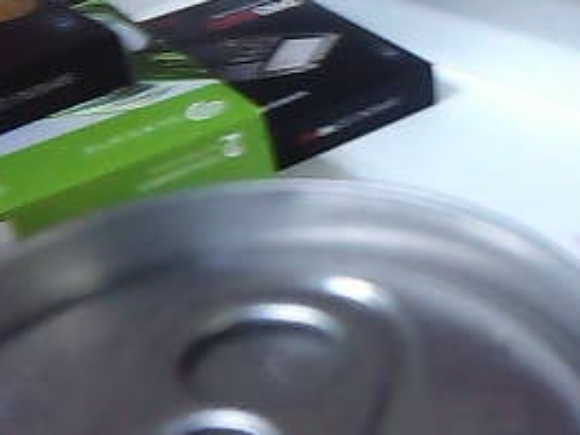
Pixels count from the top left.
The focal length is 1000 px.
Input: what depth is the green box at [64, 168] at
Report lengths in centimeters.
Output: Roughly 35.6 cm.
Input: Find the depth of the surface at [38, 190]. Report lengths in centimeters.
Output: Close to 34.9 cm.
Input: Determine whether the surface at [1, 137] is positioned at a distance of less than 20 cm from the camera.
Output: No
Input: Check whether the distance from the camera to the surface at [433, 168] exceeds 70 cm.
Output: No
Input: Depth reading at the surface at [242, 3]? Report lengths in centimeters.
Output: Roughly 52.0 cm.
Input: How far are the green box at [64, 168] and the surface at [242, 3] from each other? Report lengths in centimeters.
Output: Around 19.5 cm.
